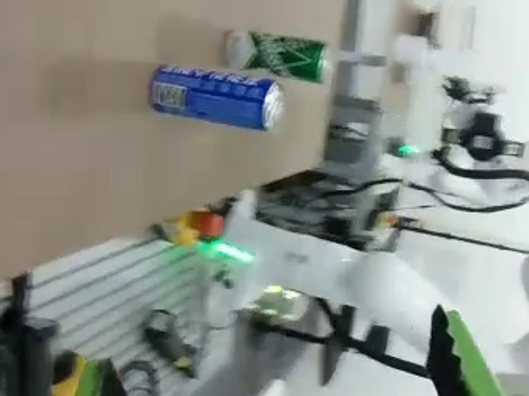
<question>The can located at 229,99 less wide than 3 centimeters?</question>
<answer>Nope.</answer>
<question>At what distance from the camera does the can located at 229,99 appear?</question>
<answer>Approximately 54.2 centimeters.</answer>
